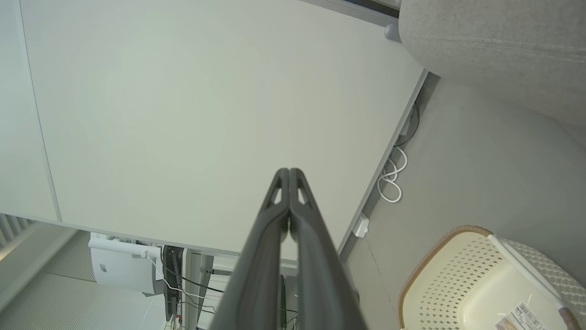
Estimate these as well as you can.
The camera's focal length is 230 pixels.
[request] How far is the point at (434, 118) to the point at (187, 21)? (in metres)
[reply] Approximately 0.785 metres.
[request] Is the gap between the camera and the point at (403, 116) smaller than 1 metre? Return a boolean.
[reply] True
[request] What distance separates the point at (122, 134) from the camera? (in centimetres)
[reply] Approximately 72.5 centimetres.
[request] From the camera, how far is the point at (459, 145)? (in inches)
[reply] Approximately 23.7 inches.
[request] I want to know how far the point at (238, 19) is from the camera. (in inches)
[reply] Approximately 23.5 inches.
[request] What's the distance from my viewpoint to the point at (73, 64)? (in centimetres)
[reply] Approximately 61.6 centimetres.
